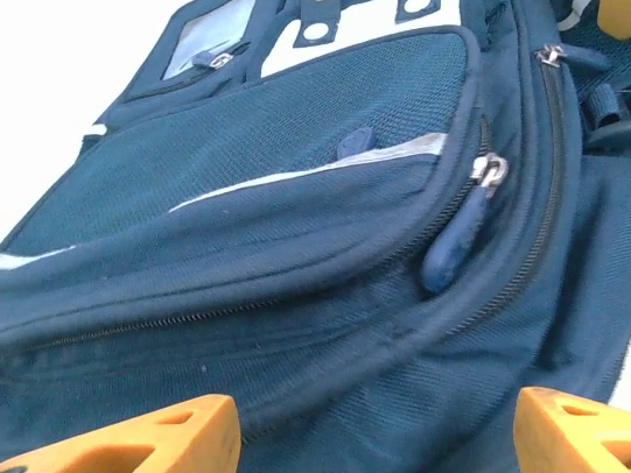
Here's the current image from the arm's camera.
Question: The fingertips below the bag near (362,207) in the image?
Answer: Yes

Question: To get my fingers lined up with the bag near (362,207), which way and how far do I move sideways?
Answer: 0.3 cm to the left

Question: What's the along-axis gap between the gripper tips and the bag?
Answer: Around 5.1 cm

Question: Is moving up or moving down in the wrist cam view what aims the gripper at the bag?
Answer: Up

